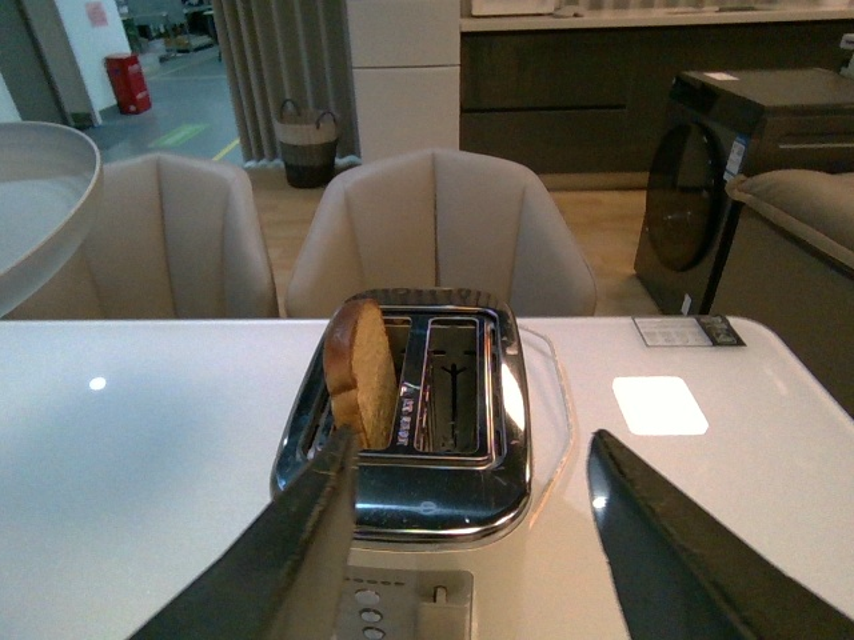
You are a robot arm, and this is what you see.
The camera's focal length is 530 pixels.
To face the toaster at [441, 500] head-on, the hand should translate one millimetre to the left and one hundred forty-seven millimetres down.
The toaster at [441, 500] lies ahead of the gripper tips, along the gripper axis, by one hundred eighteen millimetres.
